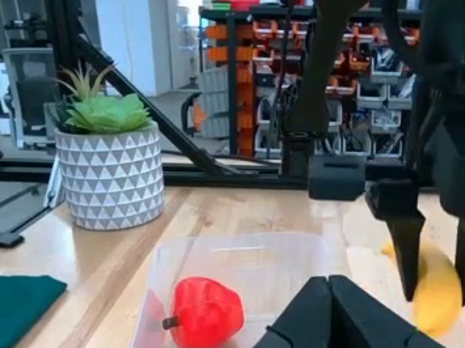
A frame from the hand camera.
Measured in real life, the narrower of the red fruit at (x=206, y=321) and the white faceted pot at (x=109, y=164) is the red fruit.
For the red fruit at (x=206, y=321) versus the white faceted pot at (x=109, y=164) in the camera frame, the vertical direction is down.
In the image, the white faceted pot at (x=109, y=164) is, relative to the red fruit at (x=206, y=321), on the left.
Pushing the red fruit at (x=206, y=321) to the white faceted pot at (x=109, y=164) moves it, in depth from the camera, farther
